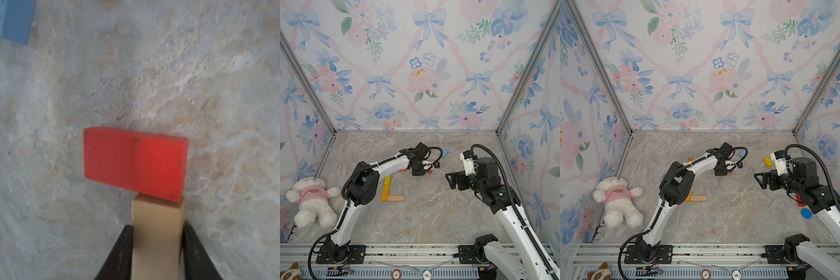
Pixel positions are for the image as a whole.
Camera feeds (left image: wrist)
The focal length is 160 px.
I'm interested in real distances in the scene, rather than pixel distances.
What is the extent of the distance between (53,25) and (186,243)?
0.488 ft

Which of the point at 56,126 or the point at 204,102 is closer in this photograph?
the point at 204,102

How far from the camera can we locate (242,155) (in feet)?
0.242

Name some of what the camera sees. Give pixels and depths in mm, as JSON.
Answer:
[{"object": "red block", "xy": [135, 162], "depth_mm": 84}]

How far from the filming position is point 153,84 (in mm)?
88

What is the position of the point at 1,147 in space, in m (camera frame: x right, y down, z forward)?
(-0.125, 0.006, 0.161)

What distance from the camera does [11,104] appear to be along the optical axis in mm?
145

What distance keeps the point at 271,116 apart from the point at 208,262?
6.7 centimetres

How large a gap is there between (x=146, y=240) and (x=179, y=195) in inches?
1.21

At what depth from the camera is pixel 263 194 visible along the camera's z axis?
0.072 meters

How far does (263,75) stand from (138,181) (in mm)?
78

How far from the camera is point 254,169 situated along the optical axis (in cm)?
7.2

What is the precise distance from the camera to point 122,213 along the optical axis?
114 mm

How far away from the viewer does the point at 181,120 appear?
0.277 feet

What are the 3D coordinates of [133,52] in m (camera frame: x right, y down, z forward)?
(-0.003, -0.047, 0.091)

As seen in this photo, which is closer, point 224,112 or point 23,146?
point 224,112

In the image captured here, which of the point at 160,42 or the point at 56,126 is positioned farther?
the point at 56,126

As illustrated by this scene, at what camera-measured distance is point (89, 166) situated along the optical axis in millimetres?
99
